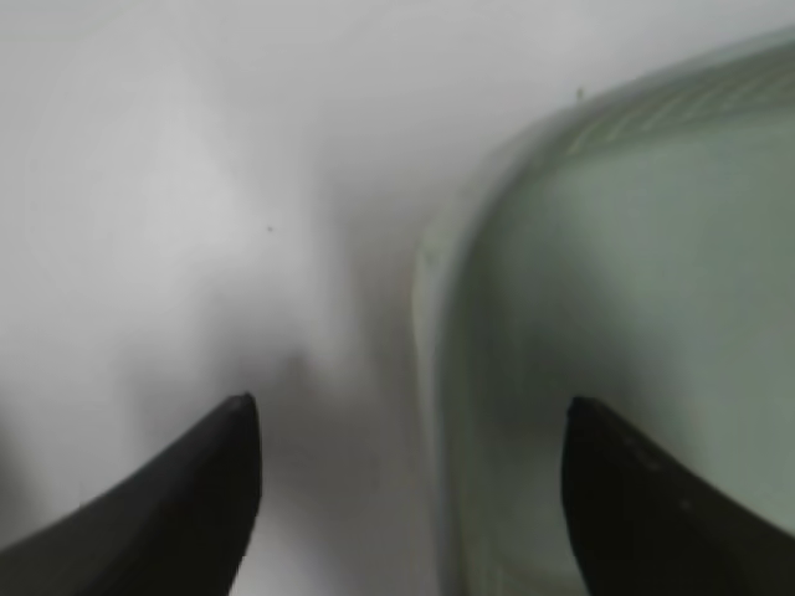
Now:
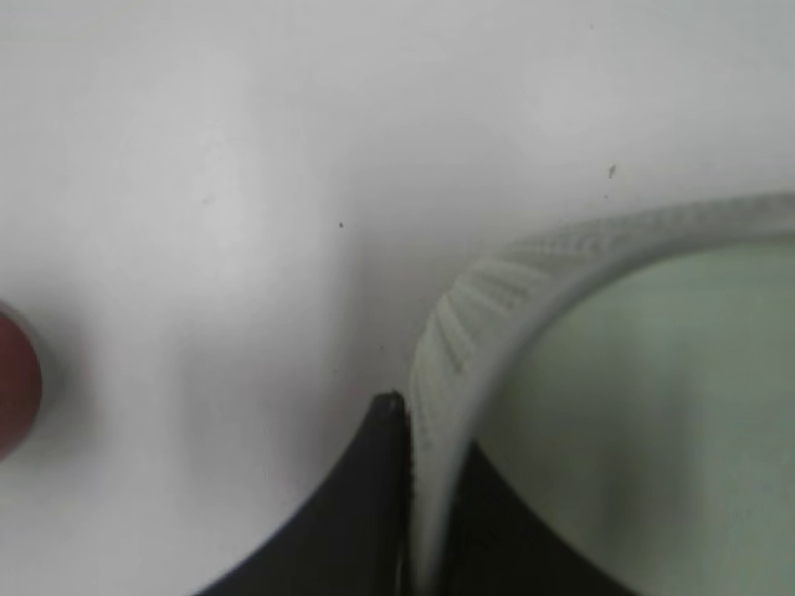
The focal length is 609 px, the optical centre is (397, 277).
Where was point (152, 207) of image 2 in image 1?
[32, 267]
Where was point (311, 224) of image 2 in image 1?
[233, 245]
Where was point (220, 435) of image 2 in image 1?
hidden
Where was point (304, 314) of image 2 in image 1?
[253, 355]
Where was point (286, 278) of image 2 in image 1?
[219, 317]
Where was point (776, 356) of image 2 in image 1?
out of view
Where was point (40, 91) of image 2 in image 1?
out of view
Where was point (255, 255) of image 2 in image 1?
[174, 297]
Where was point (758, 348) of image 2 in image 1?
out of view
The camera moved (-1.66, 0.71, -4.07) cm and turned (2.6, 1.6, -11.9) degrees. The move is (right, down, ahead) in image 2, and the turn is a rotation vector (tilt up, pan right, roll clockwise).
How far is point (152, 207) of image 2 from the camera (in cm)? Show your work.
Same point in image 1: (32, 267)
Lens distortion: small
Corrected for the turn = (32, 267) rotated by (-2.6, -1.6, 11.9) degrees = (17, 217)
Disparity in x = 17 - 152 = -135 px
Pixels from centre = 17 - 397 = -380 px
Depth = (focal length × move right - pixels from centre × move ahead) / disparity = (609 × (-1.66) - (-380) × (-4.07)) / (-135) = (-1010.94 - 1546.6) / (-135) = -2557.54 / (-135) = 18.9 cm
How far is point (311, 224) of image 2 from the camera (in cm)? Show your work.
Same point in image 1: (233, 245)
Lens distortion: small
Corrected for the turn = (233, 245) rotated by (-2.6, -1.6, 11.9) degrees = (223, 237)
Disparity in x = 223 - 311 = -88 px
Pixels from centre = 223 - 397 = -174 px
Depth = (focal length × move right - pixels from centre × move ahead) / disparity = (609 × (-1.66) - (-174) × (-4.07)) / (-88) = (-1010.94 - 708.18) / (-88) = -1719.12 / (-88) = 19.5 cm
